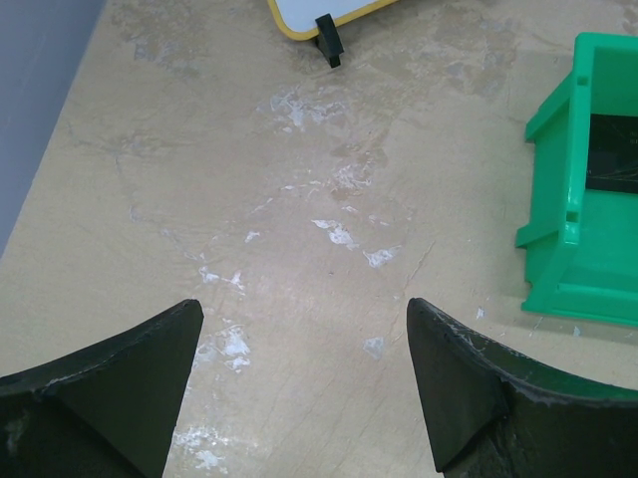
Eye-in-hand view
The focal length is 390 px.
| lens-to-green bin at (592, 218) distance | 30.0 centimeters |
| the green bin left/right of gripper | right |
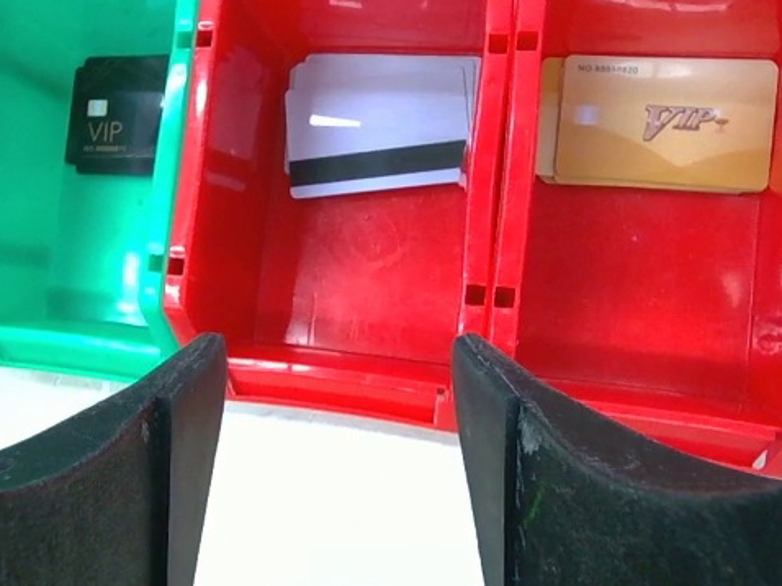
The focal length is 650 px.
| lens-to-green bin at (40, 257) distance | 33.5 centimeters |
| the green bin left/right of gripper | left |
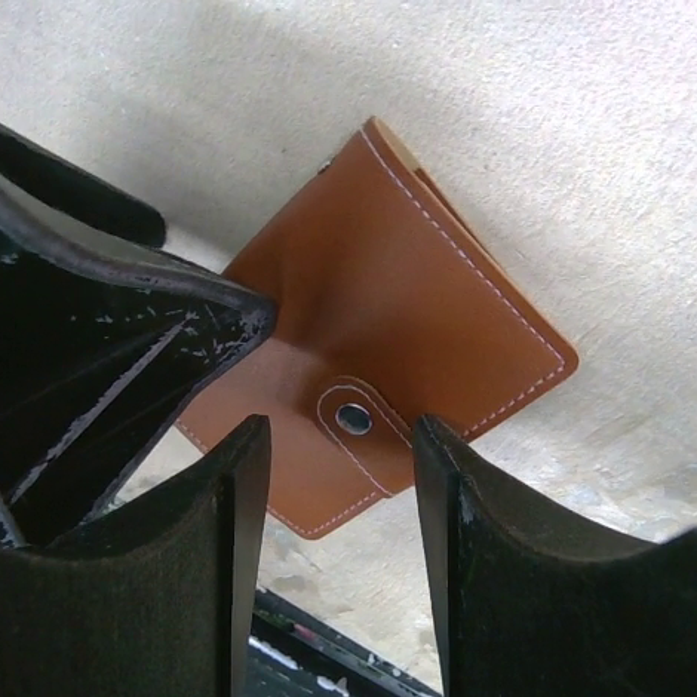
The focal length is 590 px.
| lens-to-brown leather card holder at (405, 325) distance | 14.3 centimeters |
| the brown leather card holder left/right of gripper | right |
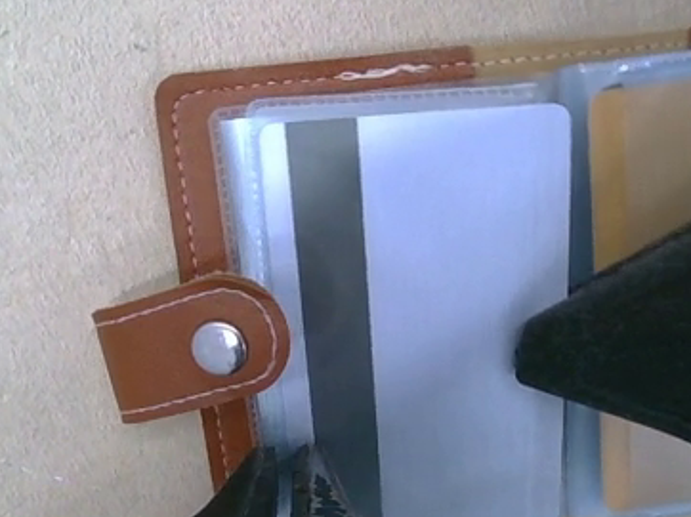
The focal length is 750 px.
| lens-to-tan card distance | 13.4 centimeters |
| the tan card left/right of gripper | right |
